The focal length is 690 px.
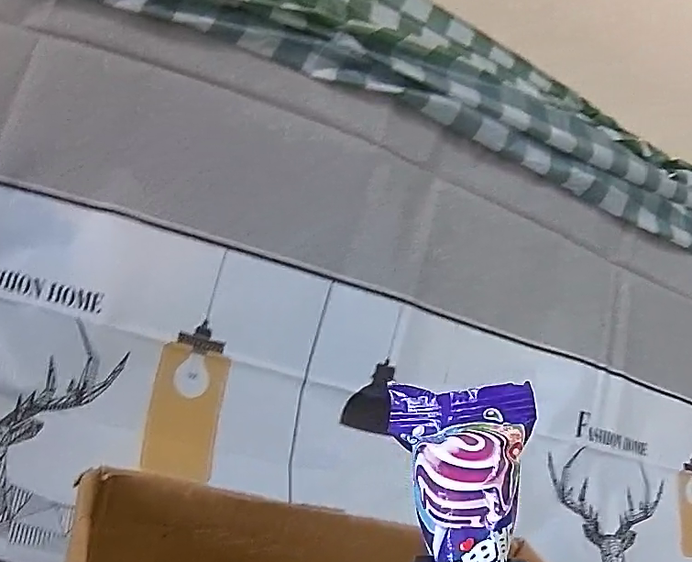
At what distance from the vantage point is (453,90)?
62.9 cm

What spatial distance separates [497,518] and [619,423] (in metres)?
0.649

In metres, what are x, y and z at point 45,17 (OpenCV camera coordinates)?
(-0.253, -0.224, 0.498)

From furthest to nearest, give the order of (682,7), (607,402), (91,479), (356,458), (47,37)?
(682,7) > (607,402) > (356,458) > (47,37) > (91,479)

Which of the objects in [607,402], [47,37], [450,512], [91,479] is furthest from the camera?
[607,402]

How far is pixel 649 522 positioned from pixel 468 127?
478 millimetres

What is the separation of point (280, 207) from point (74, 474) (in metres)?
0.275

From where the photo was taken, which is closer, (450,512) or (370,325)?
(450,512)

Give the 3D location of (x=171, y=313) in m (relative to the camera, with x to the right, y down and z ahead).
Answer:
(-0.144, 0.022, 0.551)

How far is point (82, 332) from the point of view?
1.697 ft

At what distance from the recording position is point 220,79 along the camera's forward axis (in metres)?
0.558

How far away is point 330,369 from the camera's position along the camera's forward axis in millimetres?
597

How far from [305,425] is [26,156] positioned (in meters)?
0.332

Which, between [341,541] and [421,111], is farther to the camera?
[421,111]

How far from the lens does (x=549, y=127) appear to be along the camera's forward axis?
67.1cm

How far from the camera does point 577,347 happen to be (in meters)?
0.699

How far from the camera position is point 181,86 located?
0.547 m

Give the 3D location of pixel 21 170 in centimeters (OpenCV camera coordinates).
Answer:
(-26.4, -9.8, 50.5)

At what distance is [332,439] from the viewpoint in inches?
23.17

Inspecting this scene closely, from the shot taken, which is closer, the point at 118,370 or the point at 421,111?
the point at 118,370

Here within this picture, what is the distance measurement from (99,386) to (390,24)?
415 millimetres

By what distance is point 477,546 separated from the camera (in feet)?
0.414

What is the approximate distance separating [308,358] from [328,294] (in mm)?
58
